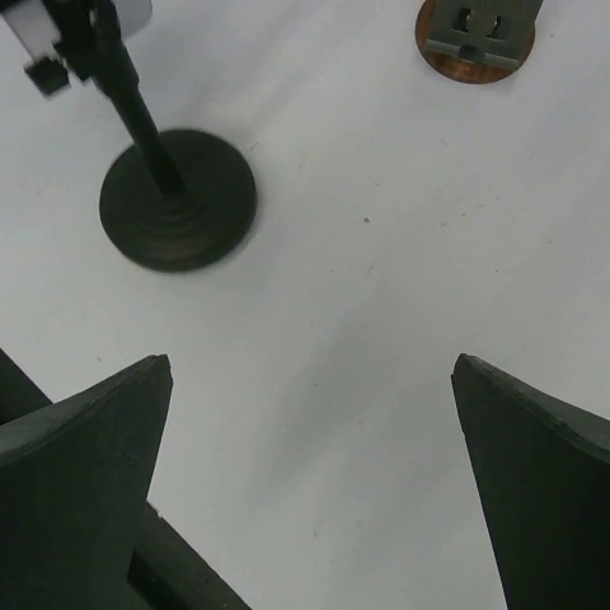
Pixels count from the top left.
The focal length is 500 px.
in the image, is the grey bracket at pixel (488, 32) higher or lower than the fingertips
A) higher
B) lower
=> A)
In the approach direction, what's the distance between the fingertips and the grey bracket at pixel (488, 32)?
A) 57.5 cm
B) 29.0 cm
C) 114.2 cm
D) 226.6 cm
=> B)
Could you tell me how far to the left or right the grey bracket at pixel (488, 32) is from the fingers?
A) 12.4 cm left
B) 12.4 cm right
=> B)
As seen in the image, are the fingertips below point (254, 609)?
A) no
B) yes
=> A)
